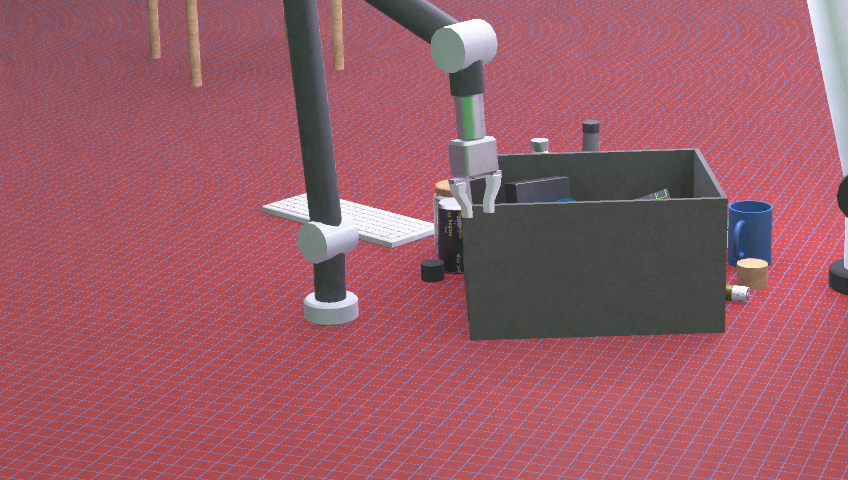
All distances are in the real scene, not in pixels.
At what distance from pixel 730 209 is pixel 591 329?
439 millimetres

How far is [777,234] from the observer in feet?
11.356

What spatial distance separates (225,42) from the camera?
5253mm

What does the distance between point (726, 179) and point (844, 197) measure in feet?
2.383

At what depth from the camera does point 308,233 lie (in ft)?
9.959

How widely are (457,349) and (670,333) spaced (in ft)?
1.108

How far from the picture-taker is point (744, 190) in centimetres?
373.7

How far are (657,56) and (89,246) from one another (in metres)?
1.938

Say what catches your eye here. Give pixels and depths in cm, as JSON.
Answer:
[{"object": "keyboard", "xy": [365, 218], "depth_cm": 356.8}, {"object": "cap", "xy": [432, 270], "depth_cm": 325.1}]

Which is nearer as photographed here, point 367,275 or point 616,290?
point 616,290

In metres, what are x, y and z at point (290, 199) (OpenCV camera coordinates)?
(-0.260, -0.079, 3.703)

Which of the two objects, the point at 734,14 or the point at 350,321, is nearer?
the point at 350,321

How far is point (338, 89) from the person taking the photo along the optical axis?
4.669m

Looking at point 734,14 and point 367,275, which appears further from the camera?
point 734,14

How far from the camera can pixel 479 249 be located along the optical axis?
115.74 inches

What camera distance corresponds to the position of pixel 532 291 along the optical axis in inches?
116.60

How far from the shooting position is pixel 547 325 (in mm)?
2979

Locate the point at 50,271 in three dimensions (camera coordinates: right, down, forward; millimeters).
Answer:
(-662, 56, 3372)
